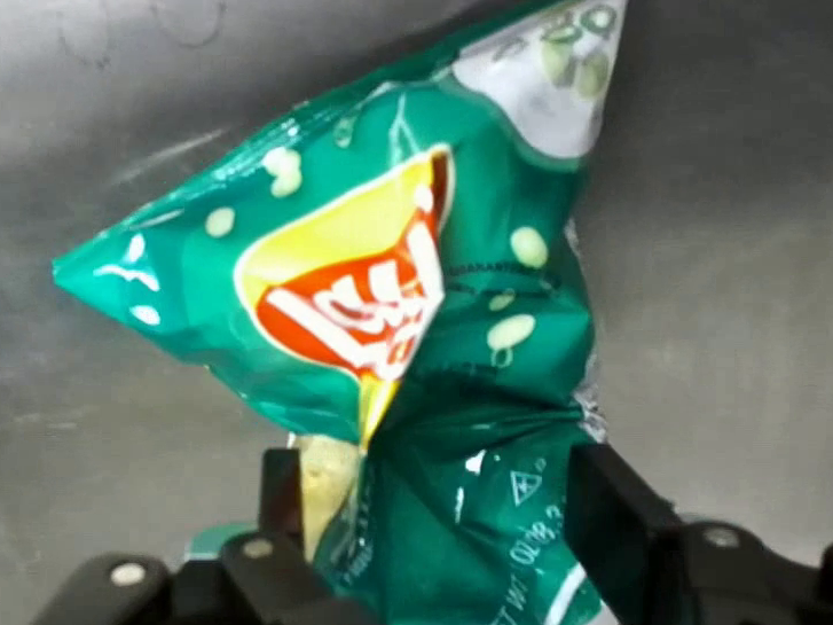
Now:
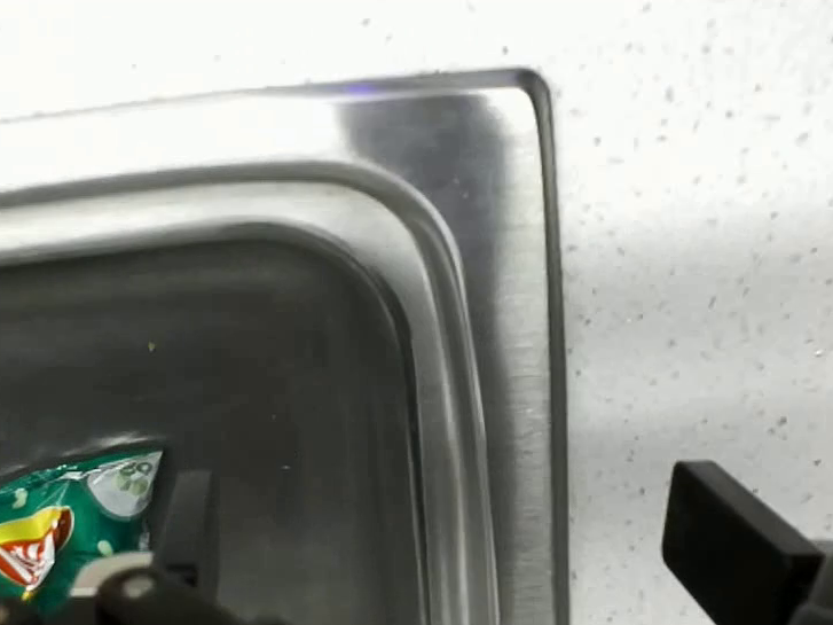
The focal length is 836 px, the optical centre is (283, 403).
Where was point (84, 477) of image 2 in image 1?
[444, 76]
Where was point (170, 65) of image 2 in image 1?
out of view
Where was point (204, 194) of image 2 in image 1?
out of view
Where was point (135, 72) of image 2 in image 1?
out of view
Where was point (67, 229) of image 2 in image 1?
out of view
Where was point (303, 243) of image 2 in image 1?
out of view
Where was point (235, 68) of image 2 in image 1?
out of view
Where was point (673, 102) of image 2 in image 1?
out of view
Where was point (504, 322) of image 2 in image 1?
out of view
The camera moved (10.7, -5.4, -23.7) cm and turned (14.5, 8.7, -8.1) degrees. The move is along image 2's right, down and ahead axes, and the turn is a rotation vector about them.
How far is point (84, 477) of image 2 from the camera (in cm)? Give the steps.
In image 1: (444, 76)
Lens distortion: small
Without the rotation = (444, 76) rotated by (-14.5, -8.7, 8.1) degrees = (336, 321)
Disparity in x = 336 - 84 = 252 px
Pixels from centre = 336 - 283 = 53 px
Depth = (focal length * move right - pixels from centre * move ahead) / disparity = (836 * 10.7 - 53 * (-23.7)) / 252 = (8945.2 - (-1256.1)) / 252 = 10201.3 / 252 = 40.5 cm
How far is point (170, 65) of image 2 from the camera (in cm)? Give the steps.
In image 1: out of view, so can't triangulate
Estimated depth: about 25.0 cm
